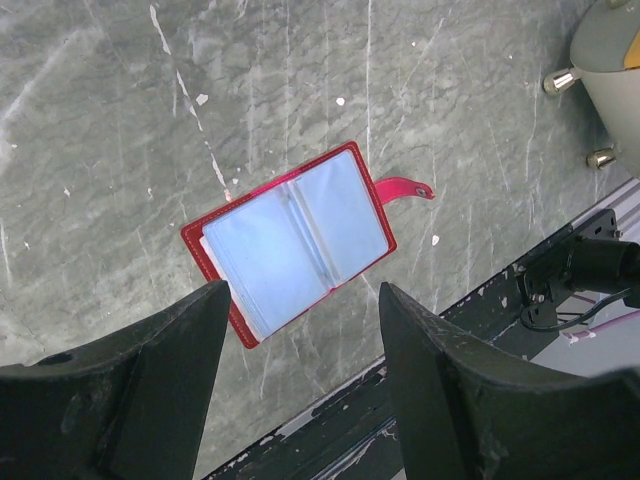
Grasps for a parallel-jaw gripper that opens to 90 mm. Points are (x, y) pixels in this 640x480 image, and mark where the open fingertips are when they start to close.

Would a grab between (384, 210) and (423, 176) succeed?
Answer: Yes

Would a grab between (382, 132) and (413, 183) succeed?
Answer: No

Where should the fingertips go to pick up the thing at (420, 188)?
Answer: [[391, 199], [411, 175]]

